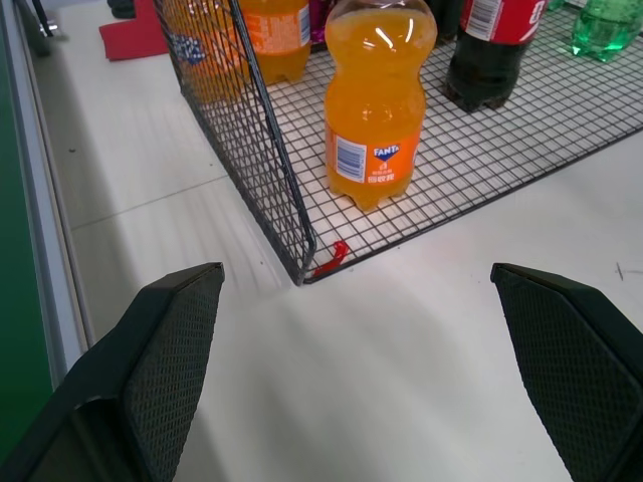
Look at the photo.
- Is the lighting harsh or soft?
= The lighting is fairly soft, with diffuse shadows on the pale surface.
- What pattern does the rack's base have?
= A grid of thin dark wires
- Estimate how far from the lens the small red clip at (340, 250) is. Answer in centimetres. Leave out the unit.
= 26.7
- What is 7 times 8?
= It's 56
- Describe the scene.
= A dark wire rack holding bottles of soft drink, including orange Fanta, stands on a pale surface. Two black gripper fingers reach in from the bottom corners, and there is a green strip along the left edge.
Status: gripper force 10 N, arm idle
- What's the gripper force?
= The gripper force is 10 N.
